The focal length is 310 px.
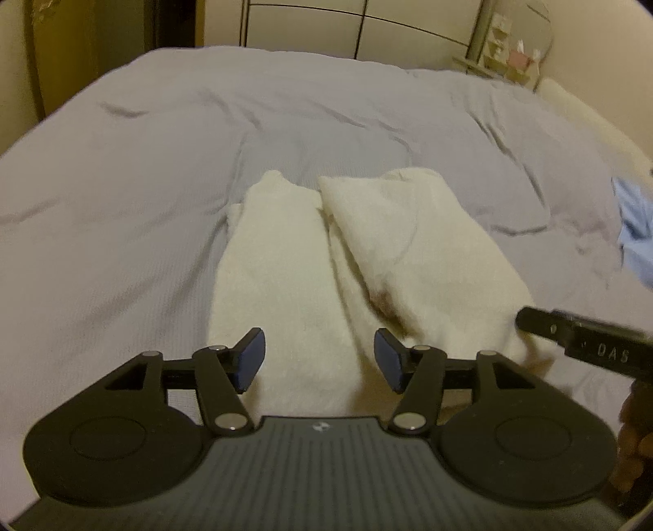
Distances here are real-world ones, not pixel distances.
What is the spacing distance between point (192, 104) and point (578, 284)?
0.762 metres

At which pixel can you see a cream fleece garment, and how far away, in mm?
(327, 262), 250 mm

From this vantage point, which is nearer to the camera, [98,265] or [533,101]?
[98,265]

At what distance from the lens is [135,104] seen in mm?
483

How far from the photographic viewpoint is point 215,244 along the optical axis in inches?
11.83

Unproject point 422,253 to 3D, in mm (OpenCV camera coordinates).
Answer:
(78, -7, 232)

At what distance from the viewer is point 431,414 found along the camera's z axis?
6.3cm

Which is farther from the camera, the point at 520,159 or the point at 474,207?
the point at 520,159

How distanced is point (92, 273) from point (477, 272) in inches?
14.10

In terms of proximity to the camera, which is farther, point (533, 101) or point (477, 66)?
point (477, 66)

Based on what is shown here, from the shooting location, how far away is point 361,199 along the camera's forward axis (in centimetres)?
26.4

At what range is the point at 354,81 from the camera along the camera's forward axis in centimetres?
77.4

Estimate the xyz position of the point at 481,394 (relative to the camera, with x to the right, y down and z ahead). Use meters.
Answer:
(0.041, 0.035, 0.067)

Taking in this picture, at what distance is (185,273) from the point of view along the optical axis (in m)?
0.265

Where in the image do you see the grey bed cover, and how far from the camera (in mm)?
(122, 196), 331 mm

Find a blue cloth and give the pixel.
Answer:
[634,229]

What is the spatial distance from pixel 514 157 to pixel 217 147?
670 millimetres

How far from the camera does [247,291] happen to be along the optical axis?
0.213 meters

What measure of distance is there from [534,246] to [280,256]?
0.431 meters

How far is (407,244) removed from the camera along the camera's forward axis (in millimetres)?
236
